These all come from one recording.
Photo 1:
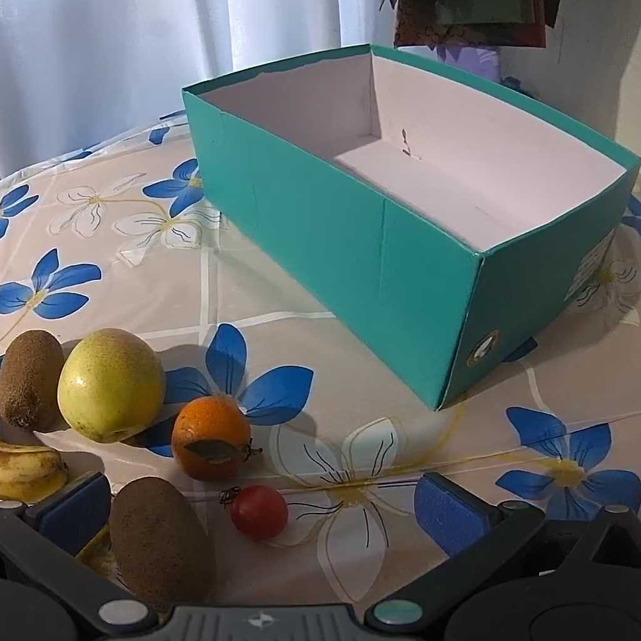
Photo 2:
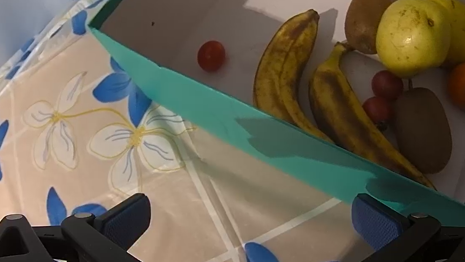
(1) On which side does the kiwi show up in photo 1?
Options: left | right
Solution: left
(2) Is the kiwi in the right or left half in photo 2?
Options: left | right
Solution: right
